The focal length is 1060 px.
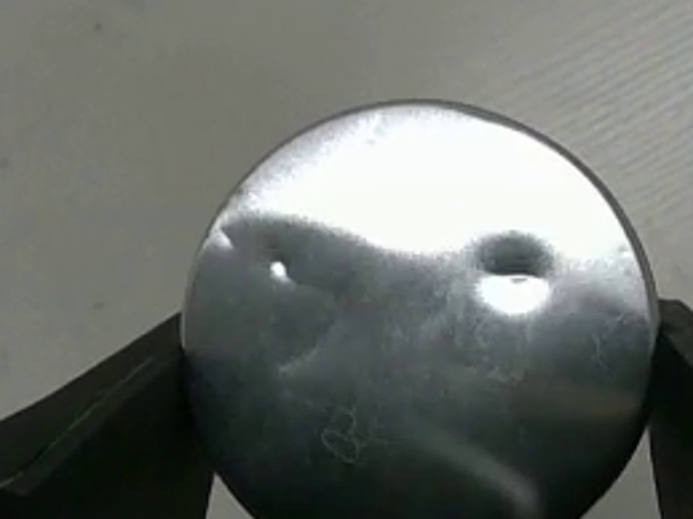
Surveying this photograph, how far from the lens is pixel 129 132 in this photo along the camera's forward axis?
0.299 m

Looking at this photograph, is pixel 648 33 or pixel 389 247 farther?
pixel 648 33

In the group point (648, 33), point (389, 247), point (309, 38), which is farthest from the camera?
point (309, 38)

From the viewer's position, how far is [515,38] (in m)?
0.273

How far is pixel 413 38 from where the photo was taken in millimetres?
280

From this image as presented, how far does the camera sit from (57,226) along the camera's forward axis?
303mm

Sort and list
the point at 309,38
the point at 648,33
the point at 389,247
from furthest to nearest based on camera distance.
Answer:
1. the point at 309,38
2. the point at 648,33
3. the point at 389,247

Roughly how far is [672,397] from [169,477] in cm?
6.0

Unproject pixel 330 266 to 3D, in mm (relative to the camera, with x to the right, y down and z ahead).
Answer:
(-2, 1, 126)

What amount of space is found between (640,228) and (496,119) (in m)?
0.149

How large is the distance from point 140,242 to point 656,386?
19.2cm

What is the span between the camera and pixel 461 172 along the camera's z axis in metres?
0.125

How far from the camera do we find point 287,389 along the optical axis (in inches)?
4.95

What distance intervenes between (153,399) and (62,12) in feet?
0.702

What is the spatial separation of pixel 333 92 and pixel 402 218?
0.543 ft

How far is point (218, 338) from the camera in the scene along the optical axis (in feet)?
0.422

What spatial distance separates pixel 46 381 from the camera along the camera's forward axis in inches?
11.86

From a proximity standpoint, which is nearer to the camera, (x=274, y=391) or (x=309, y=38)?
(x=274, y=391)

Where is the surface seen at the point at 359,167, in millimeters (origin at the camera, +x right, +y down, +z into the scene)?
(2, -11, 127)

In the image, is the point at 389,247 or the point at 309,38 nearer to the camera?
the point at 389,247

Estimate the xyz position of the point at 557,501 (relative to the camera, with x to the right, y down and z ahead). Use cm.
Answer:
(2.4, 2.8, 12.1)

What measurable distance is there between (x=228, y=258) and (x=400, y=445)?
0.099 ft

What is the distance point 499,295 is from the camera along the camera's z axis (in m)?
0.122
